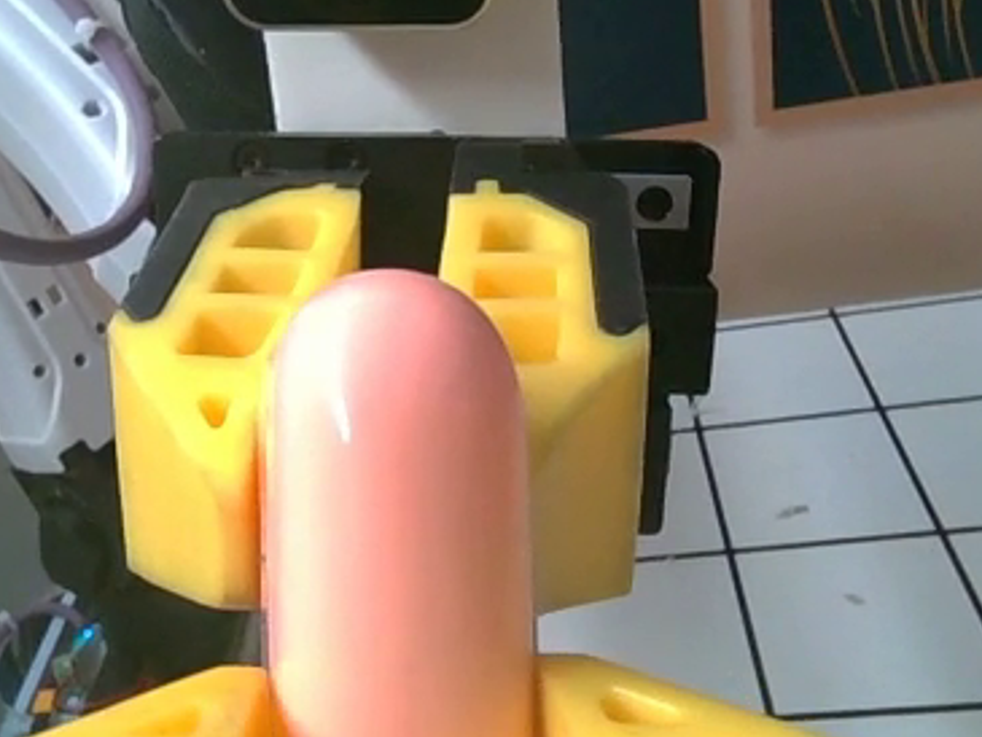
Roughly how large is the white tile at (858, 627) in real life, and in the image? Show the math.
Real size ≈ 9.3 cm
Edge pixels: (759, 635), (973, 618)
Size in pixels = √((973 − 759)² + (635 − 618)²) = 215 px
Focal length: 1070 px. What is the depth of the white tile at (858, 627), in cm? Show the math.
Distance from the camera = focal length × real size / size in pixels = 1070 × 9.3 / 215 = 46.3 cm
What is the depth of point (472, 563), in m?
0.083
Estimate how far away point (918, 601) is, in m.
0.483
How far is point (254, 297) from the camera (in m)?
0.133
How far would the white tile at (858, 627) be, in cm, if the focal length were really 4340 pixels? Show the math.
Distance from the camera = focal length × real size / size in pixels = 4340 × 9.3 / 215 = 187.7 cm
